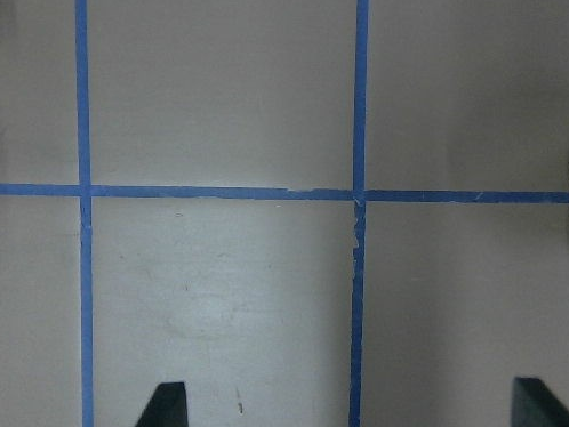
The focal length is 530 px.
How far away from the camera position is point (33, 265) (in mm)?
480

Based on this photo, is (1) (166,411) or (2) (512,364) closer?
(1) (166,411)

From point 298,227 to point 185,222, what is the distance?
0.100 m

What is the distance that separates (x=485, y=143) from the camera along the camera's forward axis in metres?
0.453

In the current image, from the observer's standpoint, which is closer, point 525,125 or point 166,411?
point 166,411

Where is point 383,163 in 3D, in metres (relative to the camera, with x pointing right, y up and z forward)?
(0.086, 0.043, 0.459)

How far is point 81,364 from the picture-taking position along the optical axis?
0.488m

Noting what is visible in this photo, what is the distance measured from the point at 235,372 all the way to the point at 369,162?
0.223 metres

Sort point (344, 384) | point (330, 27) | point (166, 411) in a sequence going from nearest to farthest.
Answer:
1. point (166, 411)
2. point (330, 27)
3. point (344, 384)

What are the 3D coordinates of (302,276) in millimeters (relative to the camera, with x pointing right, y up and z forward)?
(16, -56, 472)

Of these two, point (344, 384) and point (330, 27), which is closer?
point (330, 27)

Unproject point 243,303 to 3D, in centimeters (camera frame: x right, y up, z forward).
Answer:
(-3.6, -8.0, 47.6)

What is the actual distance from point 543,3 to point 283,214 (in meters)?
0.286

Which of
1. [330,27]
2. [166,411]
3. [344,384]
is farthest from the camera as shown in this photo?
[344,384]

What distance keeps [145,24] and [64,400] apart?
1.125 ft

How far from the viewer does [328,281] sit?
471mm

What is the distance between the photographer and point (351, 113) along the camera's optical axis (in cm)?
45.6

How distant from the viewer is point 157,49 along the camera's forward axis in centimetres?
45.7

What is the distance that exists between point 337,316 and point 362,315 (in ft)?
0.074

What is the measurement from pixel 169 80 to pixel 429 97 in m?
0.224

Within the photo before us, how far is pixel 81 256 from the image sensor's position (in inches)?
18.80

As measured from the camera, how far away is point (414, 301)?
1.541 feet

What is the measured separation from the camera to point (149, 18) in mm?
455
